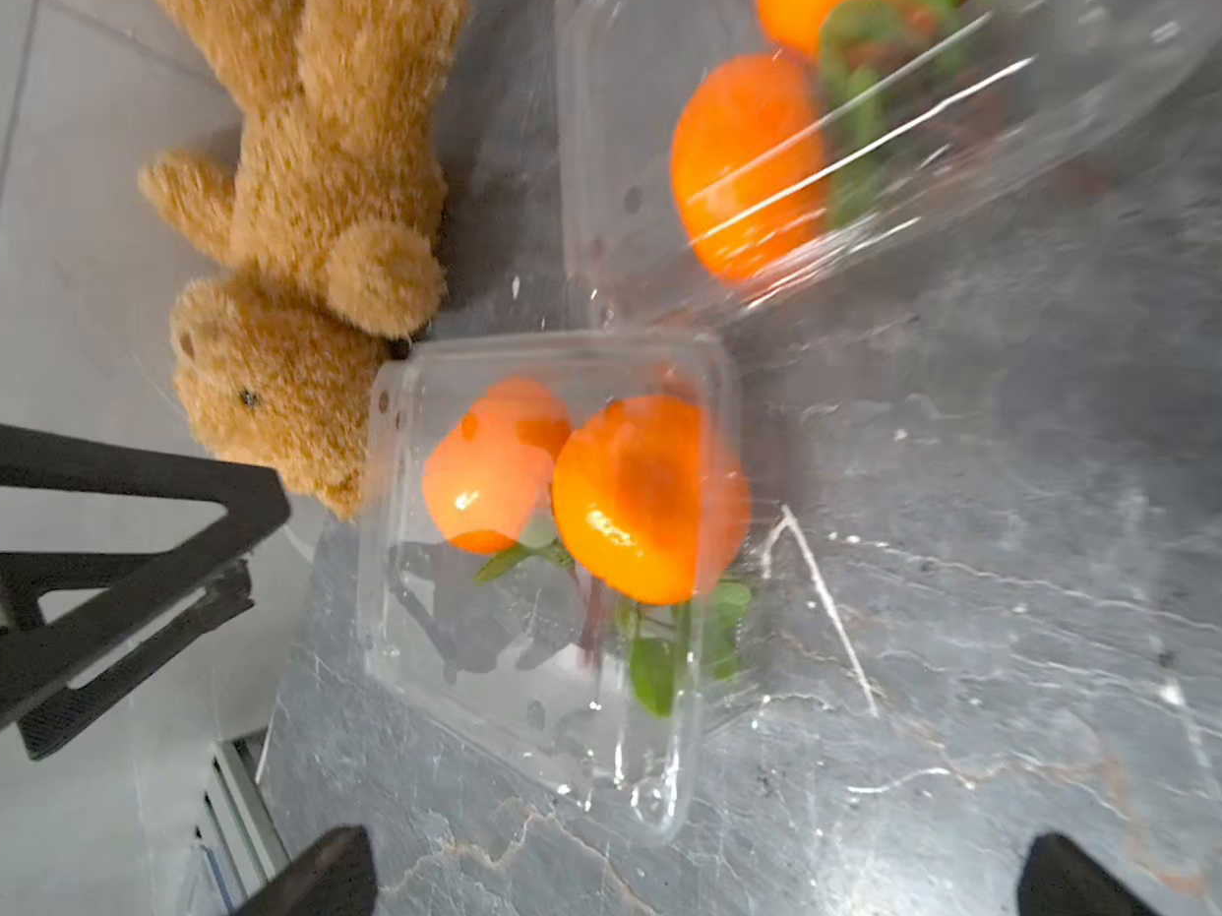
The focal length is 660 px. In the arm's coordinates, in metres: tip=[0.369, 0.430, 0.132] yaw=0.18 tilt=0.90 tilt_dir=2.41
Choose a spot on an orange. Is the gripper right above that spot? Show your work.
Orange: at (651, 494)
Going straight down, the gripper lands at: (962, 753)
Error right in the picture ≈ -0.063 m
Error up in the picture ≈ 0.066 m
Picture right, in the arm's axes = (cos(yaw), sin(yaw)) = (cos(0.18), sin(0.18)) = (0.984, 0.179)
Picture up, in the arm's axes = (-sin(yaw), cos(yaw)) = (-0.179, 0.984)
Move = error right * picture right + error up * picture up = -0.063 * (0.984, 0.179) + 0.066 * (-0.179, 0.984) = (-0.074, 0.054) m
Goal = tip + move = (0.369, 0.430) + (-0.074, 0.054) = (0.295, 0.484) m
Length of the move = sqrt((-0.074)^2 + 0.054^2) = 0.092 m
Lined up (within 0.02 m)? 0.092 >= 0.02, so no
